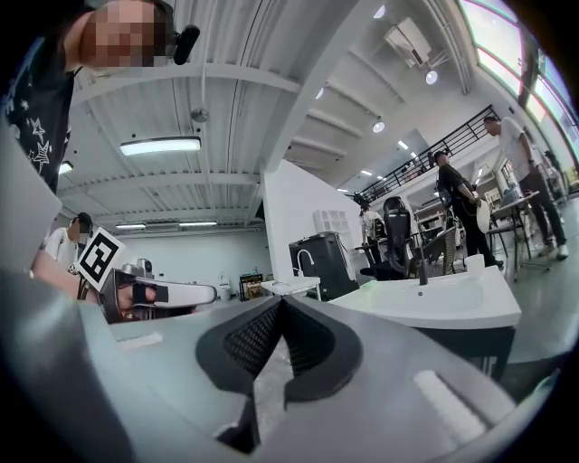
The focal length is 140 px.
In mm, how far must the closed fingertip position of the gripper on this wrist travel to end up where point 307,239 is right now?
1913

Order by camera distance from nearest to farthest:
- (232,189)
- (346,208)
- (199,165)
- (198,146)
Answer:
(198,146) < (199,165) < (232,189) < (346,208)

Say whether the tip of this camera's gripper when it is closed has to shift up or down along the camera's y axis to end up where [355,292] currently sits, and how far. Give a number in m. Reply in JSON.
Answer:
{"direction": "down", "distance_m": 0.308}

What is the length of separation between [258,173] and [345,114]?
5.175 m

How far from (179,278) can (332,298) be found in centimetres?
501.9

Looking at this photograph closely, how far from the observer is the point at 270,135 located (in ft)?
5.932

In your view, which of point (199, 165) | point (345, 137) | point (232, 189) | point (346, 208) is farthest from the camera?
point (345, 137)

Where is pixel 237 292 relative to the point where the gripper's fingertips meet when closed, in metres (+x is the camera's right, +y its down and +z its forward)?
(-1.825, 2.327, 4.513)

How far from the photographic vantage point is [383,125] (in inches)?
147.63

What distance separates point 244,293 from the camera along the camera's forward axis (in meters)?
2.730

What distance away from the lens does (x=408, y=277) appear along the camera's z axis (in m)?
0.839

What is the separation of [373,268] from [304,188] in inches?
114.69

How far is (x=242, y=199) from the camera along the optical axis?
3.722 metres

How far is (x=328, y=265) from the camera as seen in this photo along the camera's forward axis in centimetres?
174.0

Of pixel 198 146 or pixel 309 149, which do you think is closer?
pixel 198 146

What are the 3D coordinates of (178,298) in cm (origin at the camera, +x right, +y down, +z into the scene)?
(-12.5, 8.2, 12.3)

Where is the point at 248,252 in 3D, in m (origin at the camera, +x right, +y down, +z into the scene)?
(-1.516, 0.961, 5.188)

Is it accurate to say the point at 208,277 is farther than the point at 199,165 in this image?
Yes

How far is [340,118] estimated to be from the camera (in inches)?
190.66

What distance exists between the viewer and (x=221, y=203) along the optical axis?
3.710m

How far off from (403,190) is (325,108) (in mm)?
4607

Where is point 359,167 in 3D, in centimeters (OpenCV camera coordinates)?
(375.8, -314.0, 627.6)

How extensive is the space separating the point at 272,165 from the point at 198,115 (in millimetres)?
1339

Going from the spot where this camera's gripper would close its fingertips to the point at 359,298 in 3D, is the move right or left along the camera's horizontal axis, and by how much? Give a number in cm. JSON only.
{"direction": "right", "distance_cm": 35.9}

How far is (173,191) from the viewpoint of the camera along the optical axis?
2583 mm

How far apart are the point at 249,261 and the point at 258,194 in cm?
296.6

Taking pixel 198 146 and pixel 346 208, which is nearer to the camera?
pixel 198 146
